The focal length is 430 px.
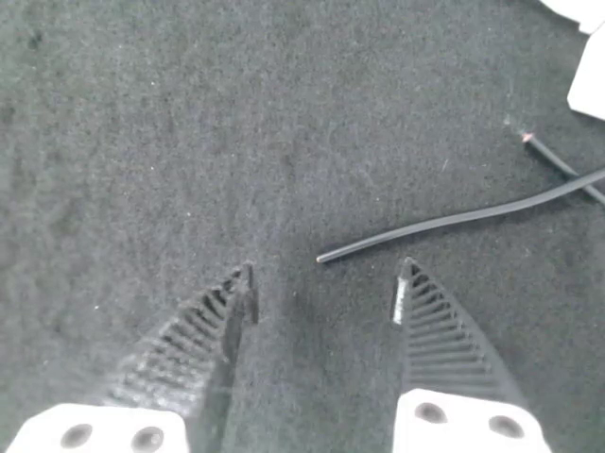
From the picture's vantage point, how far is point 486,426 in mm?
72

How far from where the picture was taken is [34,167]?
14.0cm

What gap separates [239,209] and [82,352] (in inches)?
2.71

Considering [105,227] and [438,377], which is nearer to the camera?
[438,377]

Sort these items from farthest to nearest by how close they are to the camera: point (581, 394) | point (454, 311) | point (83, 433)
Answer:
point (581, 394), point (454, 311), point (83, 433)

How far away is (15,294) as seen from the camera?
14.1 cm

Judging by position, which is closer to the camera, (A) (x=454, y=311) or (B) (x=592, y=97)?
(A) (x=454, y=311)

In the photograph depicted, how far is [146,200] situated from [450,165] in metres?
0.096

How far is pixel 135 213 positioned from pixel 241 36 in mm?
66

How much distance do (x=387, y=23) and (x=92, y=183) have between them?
0.349 feet

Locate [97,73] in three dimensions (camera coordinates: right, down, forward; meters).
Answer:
(-0.065, -0.048, 0.140)

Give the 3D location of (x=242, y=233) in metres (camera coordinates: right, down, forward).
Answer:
(-0.017, 0.004, 0.136)

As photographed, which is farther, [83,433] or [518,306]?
[518,306]

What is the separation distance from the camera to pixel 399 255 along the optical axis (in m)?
0.133

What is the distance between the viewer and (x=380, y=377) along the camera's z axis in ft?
0.435

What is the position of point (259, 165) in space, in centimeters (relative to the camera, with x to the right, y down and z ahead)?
(-1.2, -1.7, 13.6)

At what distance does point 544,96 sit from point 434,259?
60 millimetres

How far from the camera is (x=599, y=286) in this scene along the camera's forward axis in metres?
0.129

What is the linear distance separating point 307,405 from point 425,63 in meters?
0.112

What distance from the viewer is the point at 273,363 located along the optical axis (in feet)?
0.443

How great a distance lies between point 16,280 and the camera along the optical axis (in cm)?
14.1

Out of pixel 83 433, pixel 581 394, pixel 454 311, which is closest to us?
pixel 83 433

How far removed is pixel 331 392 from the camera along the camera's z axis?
0.438 ft
